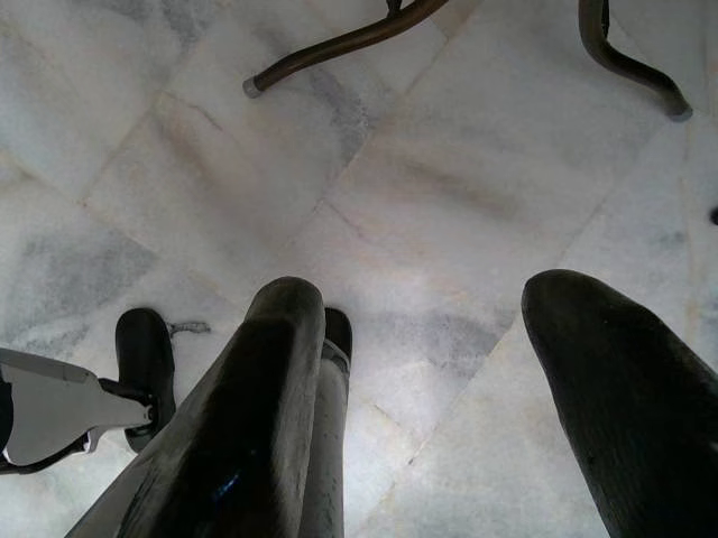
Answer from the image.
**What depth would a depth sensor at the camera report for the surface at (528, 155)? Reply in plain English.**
66.0 centimetres, roughly.

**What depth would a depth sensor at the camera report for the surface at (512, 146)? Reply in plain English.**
65.9 centimetres, roughly.

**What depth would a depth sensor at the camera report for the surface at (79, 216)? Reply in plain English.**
64.0 centimetres, roughly.

